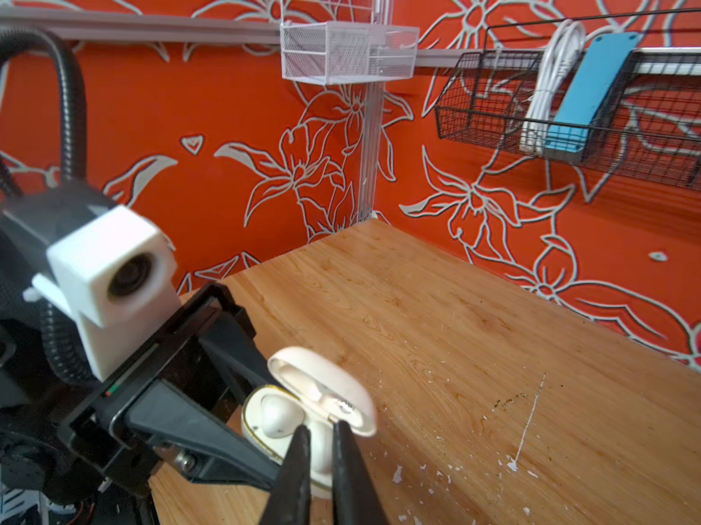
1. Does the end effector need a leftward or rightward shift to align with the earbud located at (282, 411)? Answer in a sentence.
Measured against the claw, the earbud located at (282, 411) lies left.
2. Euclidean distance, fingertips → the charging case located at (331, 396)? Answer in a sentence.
The gap from the gripper tips to the charging case is around 37 millimeters.
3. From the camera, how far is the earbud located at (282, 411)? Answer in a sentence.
The image puts the earbud located at (282, 411) at a depth of 126 millimeters.
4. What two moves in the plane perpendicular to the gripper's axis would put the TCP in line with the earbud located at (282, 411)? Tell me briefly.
Move the gripper 15 millimeters left and 20 millimeters down.
